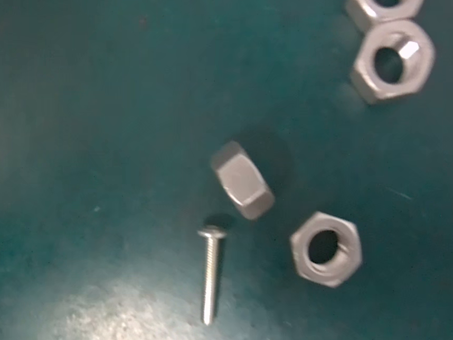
Q1. From the camera's viewpoint, on which side of the silver nut at pixel <331, 273> is the thin silver screw at pixel <215, 233> located: right or left?
A1. left

Q2. Say someone nudges the silver nut at pixel <331, 273> straight toward the middle of the picture. Would it slide left or right?
A2. left

